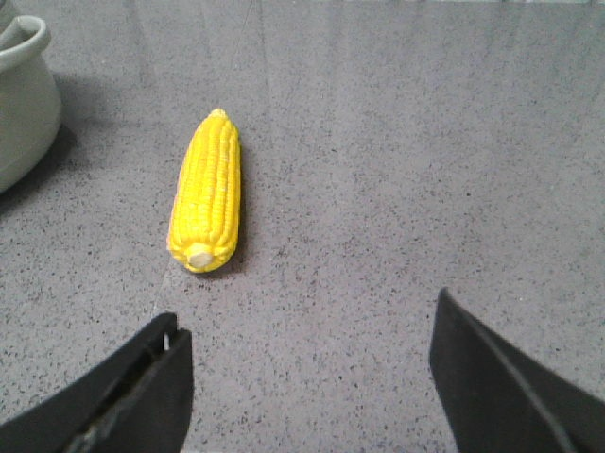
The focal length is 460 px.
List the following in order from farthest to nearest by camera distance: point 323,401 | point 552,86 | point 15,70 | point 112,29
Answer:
1. point 112,29
2. point 552,86
3. point 15,70
4. point 323,401

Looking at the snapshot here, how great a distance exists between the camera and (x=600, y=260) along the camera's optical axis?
13.61 inches

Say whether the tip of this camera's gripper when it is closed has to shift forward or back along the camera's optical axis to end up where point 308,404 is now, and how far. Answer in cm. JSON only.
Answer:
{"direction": "forward", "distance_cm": 15.7}

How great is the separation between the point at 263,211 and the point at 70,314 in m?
0.16

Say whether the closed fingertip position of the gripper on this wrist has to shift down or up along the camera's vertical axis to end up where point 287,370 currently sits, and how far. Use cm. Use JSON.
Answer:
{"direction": "down", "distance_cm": 6.4}

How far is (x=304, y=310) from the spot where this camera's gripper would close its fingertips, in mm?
204

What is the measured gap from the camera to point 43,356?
0.30 metres

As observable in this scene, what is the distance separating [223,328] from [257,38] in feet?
1.39

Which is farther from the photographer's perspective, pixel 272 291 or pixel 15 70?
pixel 15 70

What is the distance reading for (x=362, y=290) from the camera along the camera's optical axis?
32.9cm

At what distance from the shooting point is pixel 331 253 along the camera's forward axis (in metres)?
0.35

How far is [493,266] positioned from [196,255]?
0.702 feet

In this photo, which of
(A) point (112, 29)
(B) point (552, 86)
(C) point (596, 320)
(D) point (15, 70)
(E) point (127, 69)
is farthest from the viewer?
(A) point (112, 29)

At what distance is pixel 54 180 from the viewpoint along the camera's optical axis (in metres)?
0.41

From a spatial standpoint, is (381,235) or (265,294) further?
(381,235)

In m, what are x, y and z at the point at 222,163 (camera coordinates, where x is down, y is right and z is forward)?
(-0.040, -0.060, 0.361)

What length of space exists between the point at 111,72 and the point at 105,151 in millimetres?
152

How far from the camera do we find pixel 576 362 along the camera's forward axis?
29.0cm

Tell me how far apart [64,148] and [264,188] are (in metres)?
0.20

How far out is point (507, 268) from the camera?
342 mm

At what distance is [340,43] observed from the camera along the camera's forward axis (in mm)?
593

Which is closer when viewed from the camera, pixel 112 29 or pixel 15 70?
pixel 15 70

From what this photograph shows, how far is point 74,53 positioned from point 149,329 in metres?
0.58

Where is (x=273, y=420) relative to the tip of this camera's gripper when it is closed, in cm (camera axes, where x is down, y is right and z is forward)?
(8.5, -1.8, 15.1)

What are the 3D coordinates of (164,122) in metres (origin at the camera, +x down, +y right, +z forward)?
(-0.095, -0.138, 0.476)

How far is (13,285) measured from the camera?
1.100ft

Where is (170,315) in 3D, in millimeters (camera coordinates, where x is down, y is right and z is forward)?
(24, -31, 111)
